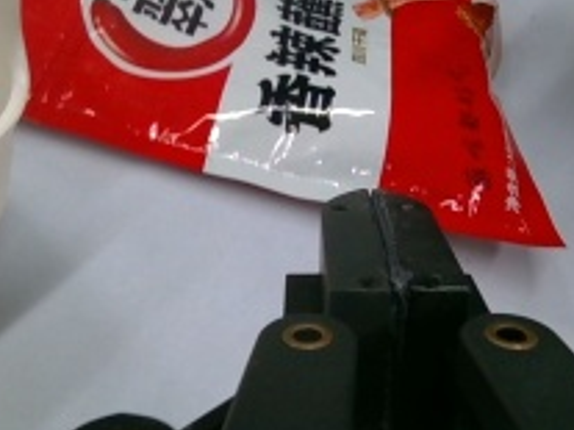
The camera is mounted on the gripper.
(1) Check whether the distance from the camera to the packet located at (278, 54) exceeds 100 millimeters. Return a boolean.
Solution: true
(2) What's the spatial distance between the packet located at (278, 54) and the spot at (508, 281)? Answer in a sentence.
Solution: I get 120 millimeters.
(3) Determine whether the spot at (184, 215) is located at a distance greater than 80 millimeters from the camera. Return a boolean.
Solution: true
(4) What depth would a depth sensor at the camera report for the spot at (403, 278)? Tell me briefly.
Solution: 81 millimeters.
(5) Which is further into the scene, the spot at (564, 109) or the spot at (508, 281)? Answer in a sentence.
Solution: The farther one is the spot at (564, 109).
(6) Could you check which is nearer to the camera, the spot at (497, 176) or the spot at (62, 162)? Answer in a sentence.
Solution: The spot at (62, 162) is closer to the camera.
